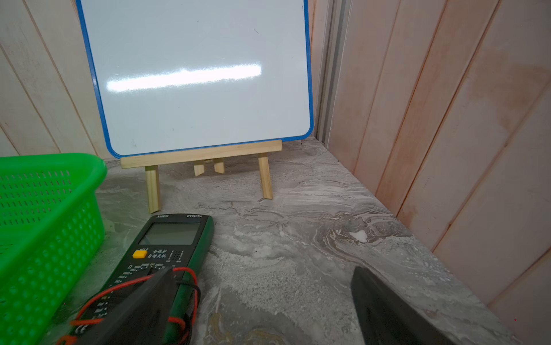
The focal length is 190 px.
Would a 0.044 m advance of the TCP along its approach vector fall short of the black multimeter? Reply YES or NO.
Answer: YES
Is the target, the wooden easel, left or right of where the fingers are?
Answer: Left
Give the lateral move that would center the gripper on the black multimeter. Round it.
Answer: Left 0.11 m
How far forward, along the gripper's axis, is the wooden easel from the tips of the jaws? Round it.
Answer: 0.18 m
Left/right offset of the bright green basket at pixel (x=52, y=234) with respect to the end effector? Round it.
Answer: Left 0.19 m
After a 0.03 m push forward along its pointing axis, is the end effector still shy of the bright green basket? Reply YES or NO.
Answer: YES
